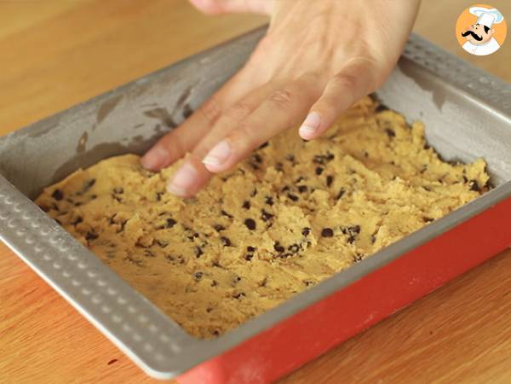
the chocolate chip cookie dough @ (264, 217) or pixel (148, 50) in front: the chocolate chip cookie dough @ (264, 217)
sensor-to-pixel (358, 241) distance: 67.0 centimeters
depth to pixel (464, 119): 72.5 centimeters
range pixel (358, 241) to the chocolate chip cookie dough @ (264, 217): 5.0 centimeters
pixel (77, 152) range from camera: 72.3 centimeters
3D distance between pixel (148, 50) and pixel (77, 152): 12.9 centimeters
